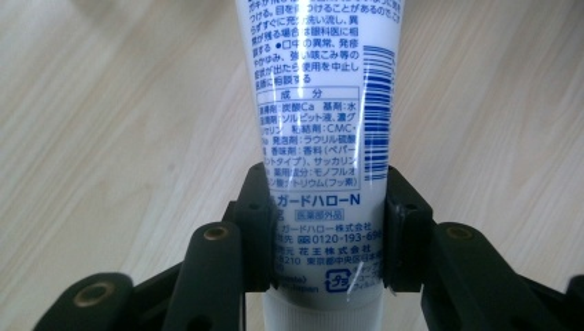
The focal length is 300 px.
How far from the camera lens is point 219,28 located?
0.544 ft

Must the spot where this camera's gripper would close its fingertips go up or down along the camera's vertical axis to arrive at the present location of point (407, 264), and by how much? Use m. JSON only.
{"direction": "down", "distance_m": 0.017}

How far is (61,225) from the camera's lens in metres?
0.151

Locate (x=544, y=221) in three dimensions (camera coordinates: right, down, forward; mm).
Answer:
(138, 30, 162)

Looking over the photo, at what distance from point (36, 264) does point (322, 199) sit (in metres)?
0.161

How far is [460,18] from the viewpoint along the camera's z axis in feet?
0.569

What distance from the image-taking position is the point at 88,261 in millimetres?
150

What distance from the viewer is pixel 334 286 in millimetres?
75

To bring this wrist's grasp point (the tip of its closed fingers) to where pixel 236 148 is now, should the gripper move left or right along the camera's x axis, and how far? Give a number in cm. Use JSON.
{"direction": "left", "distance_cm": 3.9}

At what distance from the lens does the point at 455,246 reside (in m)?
0.065

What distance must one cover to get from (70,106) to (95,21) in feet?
0.162

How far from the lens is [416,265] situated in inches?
2.94

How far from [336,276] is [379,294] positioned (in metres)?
0.016

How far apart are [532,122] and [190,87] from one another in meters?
0.192

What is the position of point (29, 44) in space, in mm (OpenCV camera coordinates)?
(-141, -65, 160)

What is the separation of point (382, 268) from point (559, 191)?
0.493 feet

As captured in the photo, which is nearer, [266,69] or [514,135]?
[266,69]

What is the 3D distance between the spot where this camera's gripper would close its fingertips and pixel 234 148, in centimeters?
6.3

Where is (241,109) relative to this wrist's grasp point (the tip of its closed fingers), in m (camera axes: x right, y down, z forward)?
(-0.037, -0.038, 0.048)

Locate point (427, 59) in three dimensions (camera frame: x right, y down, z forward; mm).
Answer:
(77, -60, 170)

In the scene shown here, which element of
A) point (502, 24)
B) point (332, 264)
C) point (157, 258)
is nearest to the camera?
point (332, 264)

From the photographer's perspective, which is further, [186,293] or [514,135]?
[514,135]

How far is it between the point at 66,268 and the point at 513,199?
0.778ft

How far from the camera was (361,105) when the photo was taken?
0.224 feet

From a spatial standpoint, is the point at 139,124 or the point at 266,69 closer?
the point at 266,69

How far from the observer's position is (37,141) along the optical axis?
155 mm

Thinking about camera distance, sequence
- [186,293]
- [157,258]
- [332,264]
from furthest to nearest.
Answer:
1. [157,258]
2. [332,264]
3. [186,293]
